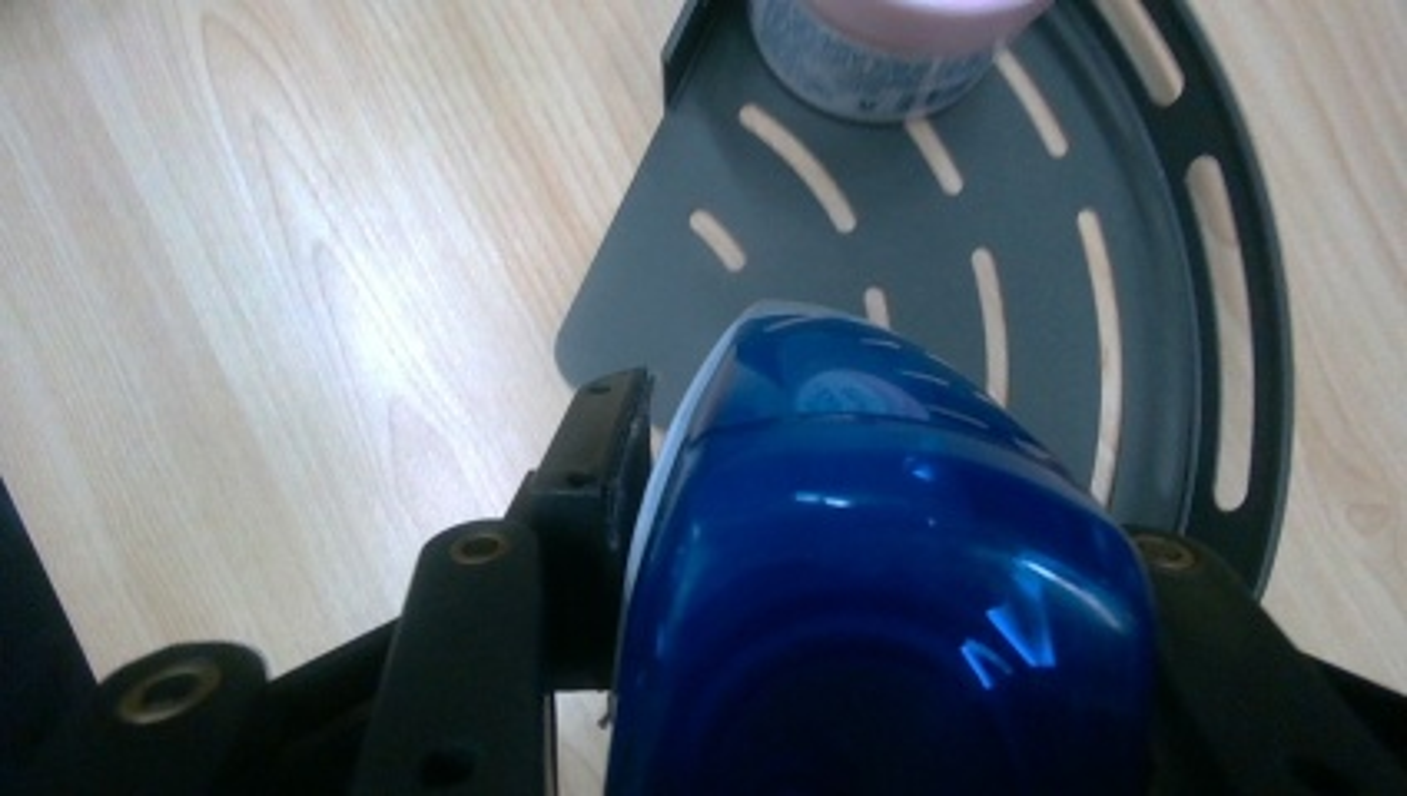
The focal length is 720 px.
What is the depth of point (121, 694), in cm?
5.8
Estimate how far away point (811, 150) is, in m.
0.249
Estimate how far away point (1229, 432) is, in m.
0.235
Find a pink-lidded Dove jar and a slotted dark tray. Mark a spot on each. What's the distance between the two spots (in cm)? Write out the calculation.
Pink-lidded Dove jar: at (881, 58), depth ≈ 20.5 cm
Slotted dark tray: at (1056, 203), depth ≈ 25.1 cm
Gap across the image ≈ 7.9 cm
Depth gap = 25.1 - 20.5 = 4.6 cm
Distance = √(gap across the image² + depth gap²) = √(7.9² + 4.6²) = 9.1 cm
